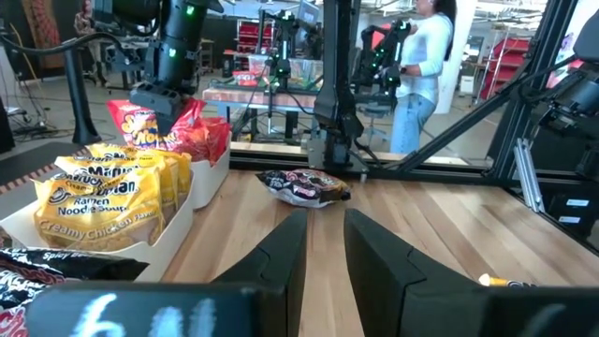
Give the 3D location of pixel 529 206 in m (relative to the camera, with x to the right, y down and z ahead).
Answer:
(0.434, 0.068, 0.572)

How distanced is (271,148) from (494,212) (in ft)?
1.612

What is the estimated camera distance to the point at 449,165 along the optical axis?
70.5 centimetres

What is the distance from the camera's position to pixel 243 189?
0.557 metres

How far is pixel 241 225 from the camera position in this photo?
45.2 centimetres

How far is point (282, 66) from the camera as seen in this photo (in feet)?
5.405

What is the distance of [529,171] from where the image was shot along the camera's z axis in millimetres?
588

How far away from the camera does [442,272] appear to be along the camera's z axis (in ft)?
0.206

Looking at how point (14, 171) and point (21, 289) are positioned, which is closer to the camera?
point (21, 289)

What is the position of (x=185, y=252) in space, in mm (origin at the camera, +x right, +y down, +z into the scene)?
(-146, 103, 383)

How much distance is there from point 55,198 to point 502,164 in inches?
29.71

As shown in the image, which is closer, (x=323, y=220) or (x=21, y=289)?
(x=21, y=289)

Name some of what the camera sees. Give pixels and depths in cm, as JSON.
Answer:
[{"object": "yellow plastic packets", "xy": [103, 201], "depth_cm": 31.9}]

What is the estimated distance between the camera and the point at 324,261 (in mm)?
387

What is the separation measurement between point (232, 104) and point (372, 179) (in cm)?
117.2

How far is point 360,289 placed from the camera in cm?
8.5

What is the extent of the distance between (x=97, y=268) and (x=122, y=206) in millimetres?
132
